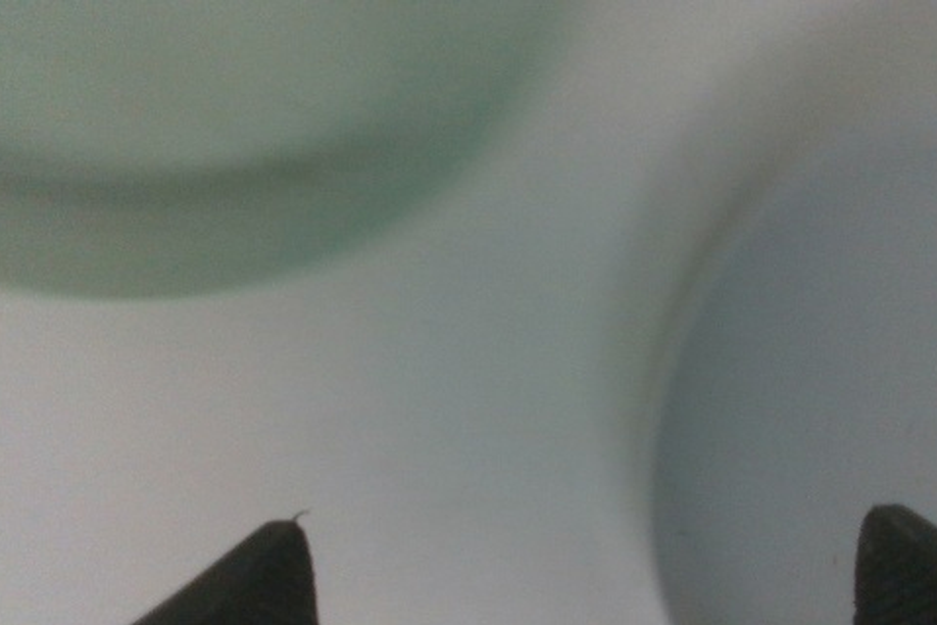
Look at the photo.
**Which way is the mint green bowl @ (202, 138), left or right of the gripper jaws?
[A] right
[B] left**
B

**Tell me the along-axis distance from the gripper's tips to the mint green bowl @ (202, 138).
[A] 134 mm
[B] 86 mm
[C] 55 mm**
B

